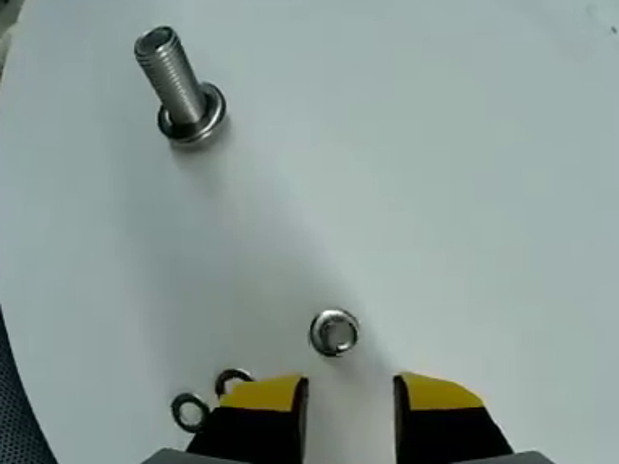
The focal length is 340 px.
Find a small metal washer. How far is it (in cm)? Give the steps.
Pixel: (333, 327)
Opposite edges: (309, 333), (357, 333)
Size in the image = 357 - 309 = 48 px
Physical size: about 2.1 cm
Depth = focal length * physical size / size in the image = 340 * 2.1 / 48 = 14.9 cm
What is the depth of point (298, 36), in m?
0.19
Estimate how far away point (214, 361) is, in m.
0.14
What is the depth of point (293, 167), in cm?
16.4
